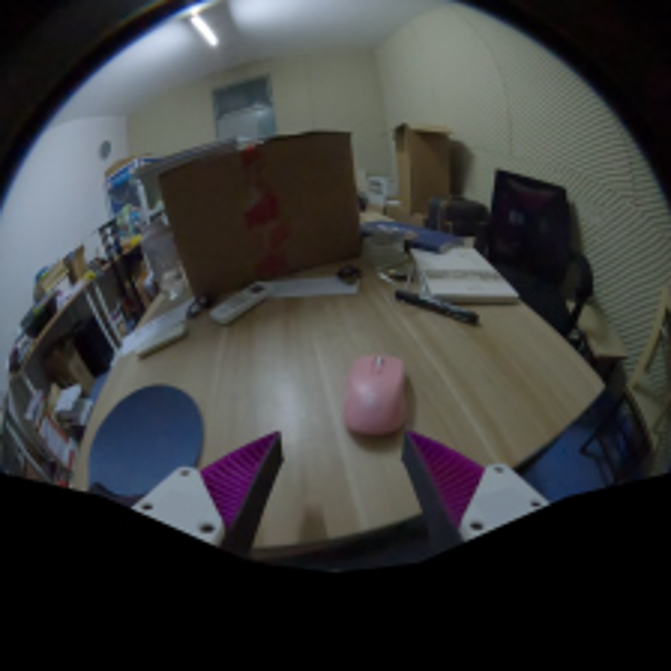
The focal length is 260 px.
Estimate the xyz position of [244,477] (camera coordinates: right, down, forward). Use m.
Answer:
(-0.041, 0.064, 0.099)

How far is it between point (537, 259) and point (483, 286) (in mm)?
973

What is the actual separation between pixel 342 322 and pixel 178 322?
1.175 feet

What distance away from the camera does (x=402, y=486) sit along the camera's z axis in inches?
7.61

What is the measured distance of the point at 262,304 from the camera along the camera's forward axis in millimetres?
489

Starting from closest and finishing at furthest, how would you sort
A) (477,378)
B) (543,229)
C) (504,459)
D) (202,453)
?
(504,459), (202,453), (477,378), (543,229)

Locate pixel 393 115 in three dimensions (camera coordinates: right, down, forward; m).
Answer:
(0.782, -2.962, 2.508)

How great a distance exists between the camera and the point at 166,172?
0.367 m

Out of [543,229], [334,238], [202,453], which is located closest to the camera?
[202,453]

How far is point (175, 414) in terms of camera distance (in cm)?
28.0

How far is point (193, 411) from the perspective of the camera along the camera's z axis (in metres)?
0.282

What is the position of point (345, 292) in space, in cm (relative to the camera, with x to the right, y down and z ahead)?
(1.9, -7.9, 48.1)

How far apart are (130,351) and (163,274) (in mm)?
237

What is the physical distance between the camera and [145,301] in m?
2.372

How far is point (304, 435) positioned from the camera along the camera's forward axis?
252 millimetres

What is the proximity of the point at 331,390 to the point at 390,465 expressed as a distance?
4.51 inches

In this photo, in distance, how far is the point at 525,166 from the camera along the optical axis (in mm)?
1037

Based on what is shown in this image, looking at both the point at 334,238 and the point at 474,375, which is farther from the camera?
the point at 334,238

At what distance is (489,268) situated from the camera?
0.481 metres

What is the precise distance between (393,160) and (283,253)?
3.724 metres

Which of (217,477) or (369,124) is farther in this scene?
(369,124)

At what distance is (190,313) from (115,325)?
2.301 metres

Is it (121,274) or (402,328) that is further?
(121,274)
